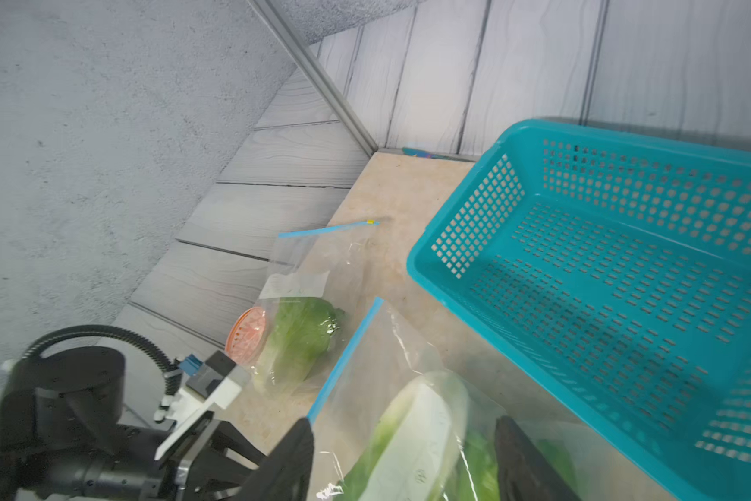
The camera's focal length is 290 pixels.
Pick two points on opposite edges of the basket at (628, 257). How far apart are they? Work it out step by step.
Physical size ≈ 25.7 cm
Edge pixels: (605, 438), (651, 138)
Size in the image = √((651 - 605)² + (438 - 138)²) = 304 px
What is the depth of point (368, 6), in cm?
44.4
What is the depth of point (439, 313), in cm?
43.7
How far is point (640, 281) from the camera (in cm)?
32.7
